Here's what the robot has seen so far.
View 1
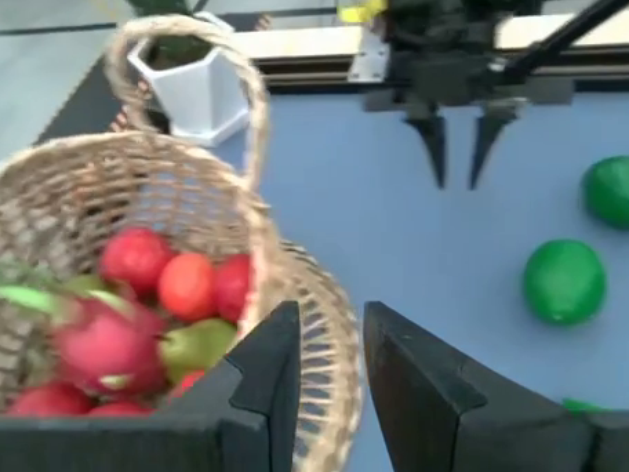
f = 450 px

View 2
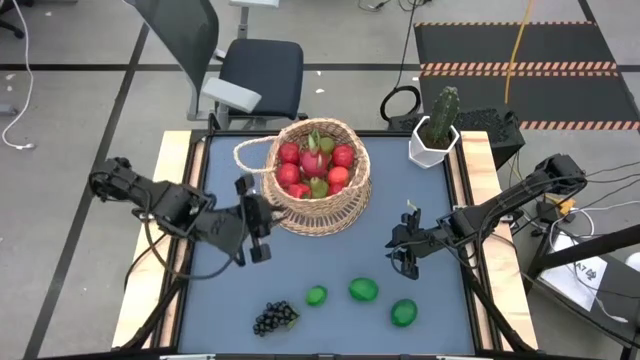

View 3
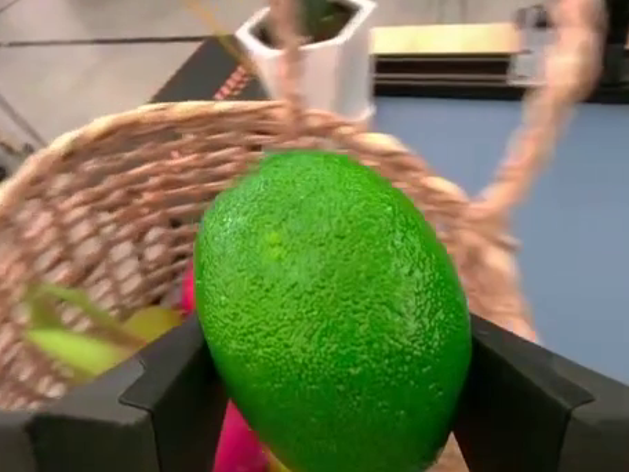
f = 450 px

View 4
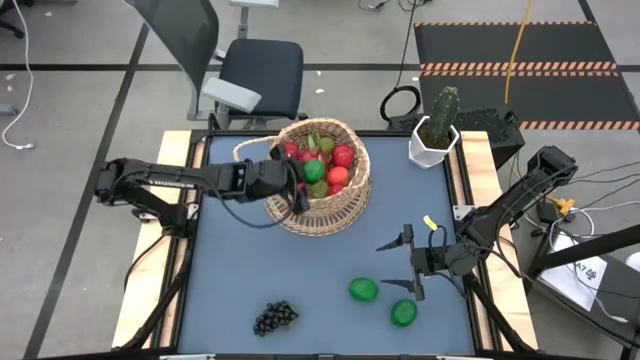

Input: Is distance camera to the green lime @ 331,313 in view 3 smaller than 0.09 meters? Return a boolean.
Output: True
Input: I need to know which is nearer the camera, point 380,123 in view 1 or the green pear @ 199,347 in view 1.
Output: Between point 380,123 in view 1 and the green pear @ 199,347 in view 1, the one more in the foreground is the green pear @ 199,347 in view 1.
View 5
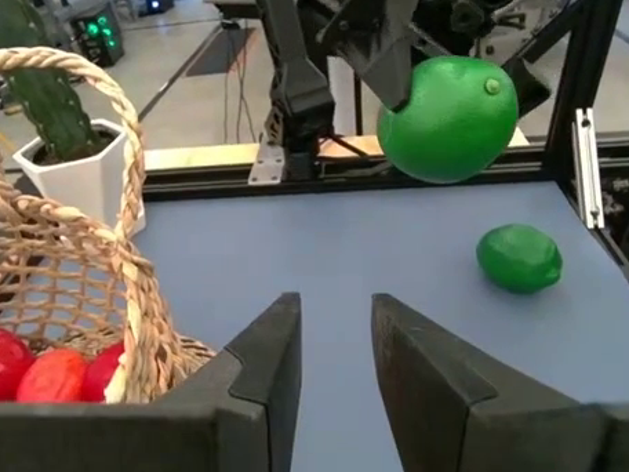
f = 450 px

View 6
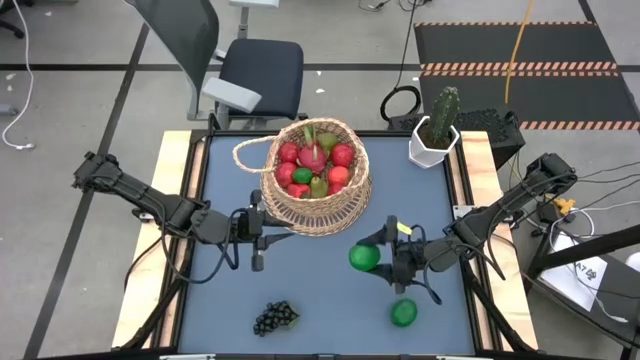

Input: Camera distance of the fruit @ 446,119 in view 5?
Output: The camera sees the fruit @ 446,119 in view 5 at a depth of 0.212 meters.
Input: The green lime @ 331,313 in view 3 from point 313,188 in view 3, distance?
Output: The Euclidean distance from the green lime @ 331,313 in view 3 to point 313,188 in view 3 measures 0.022 meters.
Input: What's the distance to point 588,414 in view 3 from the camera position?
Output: Looking through the camera, point 588,414 in view 3 is about 0.057 meters away.
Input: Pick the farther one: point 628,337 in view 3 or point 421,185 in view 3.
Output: Looking at point 628,337 in view 3 and point 421,185 in view 3, the one further back is point 628,337 in view 3.
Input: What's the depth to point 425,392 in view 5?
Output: Looking through the camera, point 425,392 in view 5 is about 0.074 meters away.
